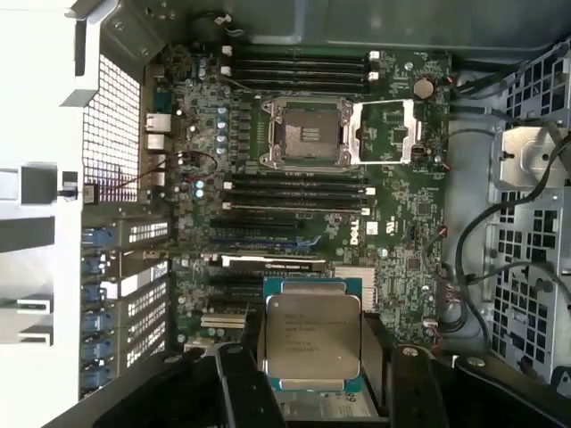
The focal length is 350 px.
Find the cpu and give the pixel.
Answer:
(313, 334)

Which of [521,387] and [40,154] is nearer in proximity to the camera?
[521,387]

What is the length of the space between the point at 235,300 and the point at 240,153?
0.502 ft

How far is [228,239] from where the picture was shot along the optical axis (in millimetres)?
369

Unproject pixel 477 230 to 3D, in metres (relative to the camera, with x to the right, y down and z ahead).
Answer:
(0.210, 0.013, 0.384)

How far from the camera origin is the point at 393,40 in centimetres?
34.8

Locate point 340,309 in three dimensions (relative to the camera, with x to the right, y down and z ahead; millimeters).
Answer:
(24, 41, 159)

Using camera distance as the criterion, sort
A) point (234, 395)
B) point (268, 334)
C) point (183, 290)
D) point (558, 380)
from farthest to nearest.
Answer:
point (183, 290)
point (558, 380)
point (268, 334)
point (234, 395)

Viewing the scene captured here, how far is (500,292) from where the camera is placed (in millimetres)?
368

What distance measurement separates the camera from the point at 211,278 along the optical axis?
14.67 inches

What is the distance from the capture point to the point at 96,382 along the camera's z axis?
25.1cm

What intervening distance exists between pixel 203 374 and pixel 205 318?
0.269 metres

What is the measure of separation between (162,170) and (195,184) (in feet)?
0.114

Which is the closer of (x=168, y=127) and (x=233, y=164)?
(x=168, y=127)

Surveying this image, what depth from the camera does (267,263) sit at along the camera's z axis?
11.84 inches

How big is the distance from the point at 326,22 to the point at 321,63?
4.7 cm

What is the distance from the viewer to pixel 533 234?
12.61 inches

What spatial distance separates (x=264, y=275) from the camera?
371 millimetres
